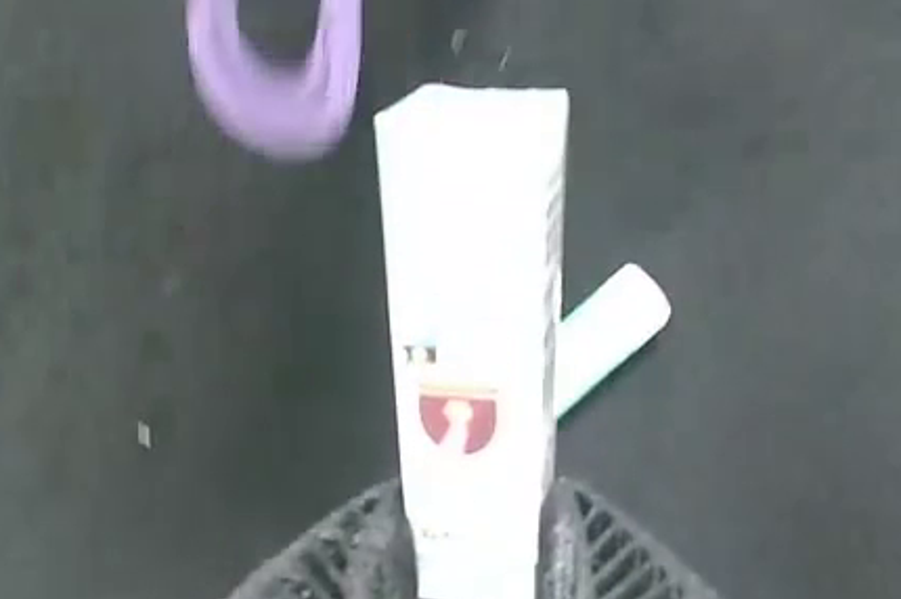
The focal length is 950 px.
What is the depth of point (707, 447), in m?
0.293
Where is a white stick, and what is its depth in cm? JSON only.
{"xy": [606, 334], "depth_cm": 28.3}
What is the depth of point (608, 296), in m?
0.284
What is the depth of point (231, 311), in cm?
27.6
